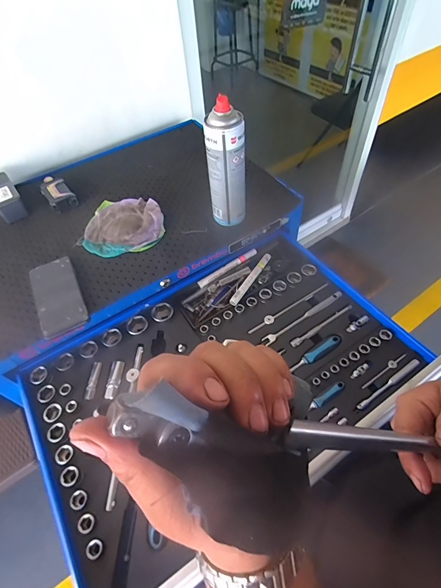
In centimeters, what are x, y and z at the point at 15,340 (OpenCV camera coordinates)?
(-32.4, 7.4, 51.1)

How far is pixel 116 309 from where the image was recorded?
617 millimetres

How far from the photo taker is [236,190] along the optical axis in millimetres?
577

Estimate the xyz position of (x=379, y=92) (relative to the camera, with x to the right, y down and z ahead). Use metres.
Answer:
(0.628, -0.794, 1.273)

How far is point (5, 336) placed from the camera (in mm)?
518

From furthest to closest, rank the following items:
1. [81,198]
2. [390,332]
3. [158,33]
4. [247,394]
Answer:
1. [158,33]
2. [81,198]
3. [390,332]
4. [247,394]

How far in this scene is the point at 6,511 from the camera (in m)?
1.196

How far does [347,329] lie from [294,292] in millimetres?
119

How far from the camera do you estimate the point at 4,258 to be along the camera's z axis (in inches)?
24.60

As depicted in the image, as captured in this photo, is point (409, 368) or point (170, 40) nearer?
point (409, 368)

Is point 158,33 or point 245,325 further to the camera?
point 158,33

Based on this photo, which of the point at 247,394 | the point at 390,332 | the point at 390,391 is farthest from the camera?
the point at 390,332

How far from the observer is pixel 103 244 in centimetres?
61.5

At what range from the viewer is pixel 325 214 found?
1851 millimetres

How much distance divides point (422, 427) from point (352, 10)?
2581mm

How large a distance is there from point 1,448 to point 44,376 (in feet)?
2.316

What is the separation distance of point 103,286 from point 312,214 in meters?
1.918

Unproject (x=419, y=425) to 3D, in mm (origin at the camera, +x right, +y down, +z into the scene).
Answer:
(172, 114, 280)

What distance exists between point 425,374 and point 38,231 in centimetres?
75.1

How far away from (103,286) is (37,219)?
26.3 centimetres

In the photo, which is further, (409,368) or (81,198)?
(81,198)

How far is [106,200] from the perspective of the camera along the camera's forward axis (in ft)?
2.311

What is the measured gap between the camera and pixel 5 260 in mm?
620
